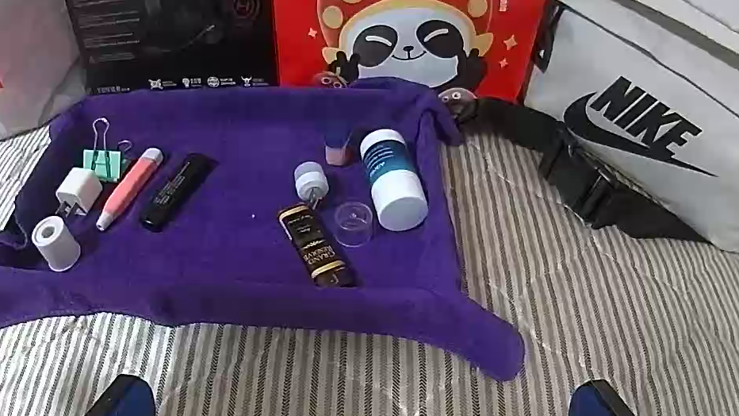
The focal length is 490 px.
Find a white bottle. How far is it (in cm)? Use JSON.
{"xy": [393, 177], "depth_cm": 33.5}
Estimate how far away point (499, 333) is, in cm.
27.3
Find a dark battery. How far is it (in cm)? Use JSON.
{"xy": [319, 249], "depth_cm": 32.4}
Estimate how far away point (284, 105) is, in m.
0.405
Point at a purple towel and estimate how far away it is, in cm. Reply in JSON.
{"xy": [227, 256], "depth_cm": 33.0}
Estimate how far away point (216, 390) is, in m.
0.273
